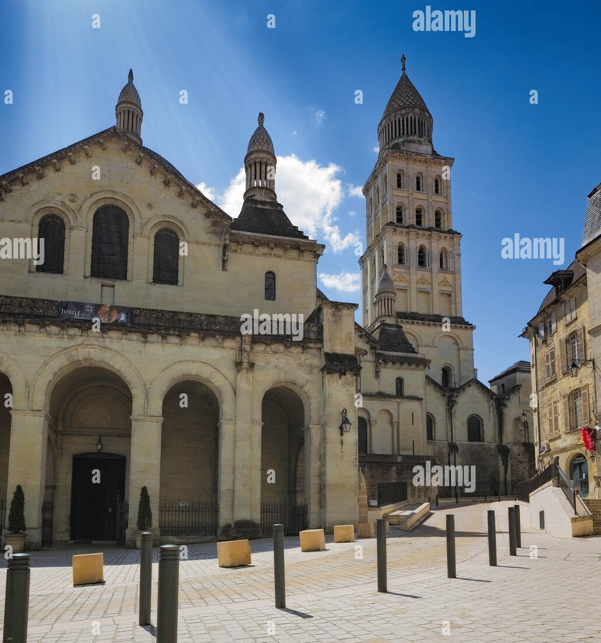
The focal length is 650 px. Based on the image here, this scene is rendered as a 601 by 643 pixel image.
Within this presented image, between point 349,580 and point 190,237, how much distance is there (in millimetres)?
19542

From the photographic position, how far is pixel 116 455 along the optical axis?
85.9ft

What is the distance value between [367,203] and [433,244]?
11.5 m

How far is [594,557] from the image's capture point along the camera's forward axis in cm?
1441

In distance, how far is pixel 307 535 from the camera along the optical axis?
1698cm

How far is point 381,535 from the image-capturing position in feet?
33.4

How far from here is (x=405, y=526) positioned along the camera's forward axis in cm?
2346

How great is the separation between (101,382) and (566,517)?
17871 mm

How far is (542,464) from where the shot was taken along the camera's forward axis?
3551cm

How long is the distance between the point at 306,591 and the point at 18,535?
13308 mm

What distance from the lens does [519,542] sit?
15.7 metres

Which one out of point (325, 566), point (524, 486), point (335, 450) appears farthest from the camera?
point (524, 486)

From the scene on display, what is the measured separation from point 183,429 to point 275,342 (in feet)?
19.9

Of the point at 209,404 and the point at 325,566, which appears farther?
the point at 209,404

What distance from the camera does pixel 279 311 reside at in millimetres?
29337

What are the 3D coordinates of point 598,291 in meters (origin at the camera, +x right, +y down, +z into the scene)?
(12.33, -1.22, 27.59)

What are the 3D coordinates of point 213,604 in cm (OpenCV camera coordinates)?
(-131, 427, 955)

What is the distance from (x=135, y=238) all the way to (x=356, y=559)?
1757cm

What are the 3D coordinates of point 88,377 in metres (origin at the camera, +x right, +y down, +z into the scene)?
(-8.55, 2.25, 25.78)

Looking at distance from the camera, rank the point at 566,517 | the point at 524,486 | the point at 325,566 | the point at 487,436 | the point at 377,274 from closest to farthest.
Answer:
the point at 325,566, the point at 566,517, the point at 524,486, the point at 487,436, the point at 377,274

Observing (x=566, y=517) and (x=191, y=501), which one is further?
(x=191, y=501)

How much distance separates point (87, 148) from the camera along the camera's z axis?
2744 cm

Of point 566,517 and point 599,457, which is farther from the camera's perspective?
point 599,457
